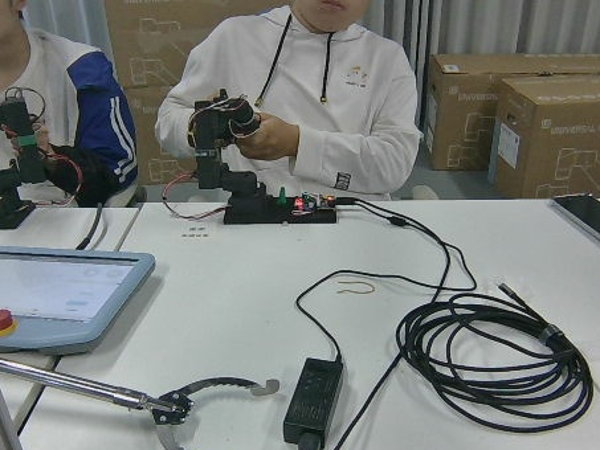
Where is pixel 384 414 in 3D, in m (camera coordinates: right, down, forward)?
(0.093, 0.209, 0.669)

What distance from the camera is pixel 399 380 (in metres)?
0.717

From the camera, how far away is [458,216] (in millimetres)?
1071

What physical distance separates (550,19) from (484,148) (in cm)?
75.9

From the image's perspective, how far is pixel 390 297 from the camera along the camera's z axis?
34.02 inches

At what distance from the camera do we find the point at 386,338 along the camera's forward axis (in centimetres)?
78.4

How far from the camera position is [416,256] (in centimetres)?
96.0

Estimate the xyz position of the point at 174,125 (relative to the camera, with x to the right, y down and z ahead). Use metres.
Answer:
(-0.287, -0.227, 1.417)

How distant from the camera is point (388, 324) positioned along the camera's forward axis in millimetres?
809

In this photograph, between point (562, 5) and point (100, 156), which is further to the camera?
point (562, 5)

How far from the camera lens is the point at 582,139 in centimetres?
248.8

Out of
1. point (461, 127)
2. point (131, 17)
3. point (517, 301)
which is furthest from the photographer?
point (461, 127)

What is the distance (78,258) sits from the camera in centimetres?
90.9

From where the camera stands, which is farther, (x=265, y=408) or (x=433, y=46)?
(x=433, y=46)

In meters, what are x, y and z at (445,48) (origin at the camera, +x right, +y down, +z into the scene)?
(0.734, -0.889, 3.149)

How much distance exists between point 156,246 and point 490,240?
54.2 centimetres

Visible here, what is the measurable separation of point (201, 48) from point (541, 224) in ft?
2.821

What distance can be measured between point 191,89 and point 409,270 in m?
0.759

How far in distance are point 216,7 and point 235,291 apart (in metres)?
2.054

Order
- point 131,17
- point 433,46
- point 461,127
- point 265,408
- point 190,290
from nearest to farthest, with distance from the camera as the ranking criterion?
point 265,408
point 190,290
point 131,17
point 461,127
point 433,46

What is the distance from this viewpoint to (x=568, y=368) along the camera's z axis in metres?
0.716

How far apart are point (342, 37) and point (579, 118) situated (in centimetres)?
145.0

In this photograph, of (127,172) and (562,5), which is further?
(562,5)
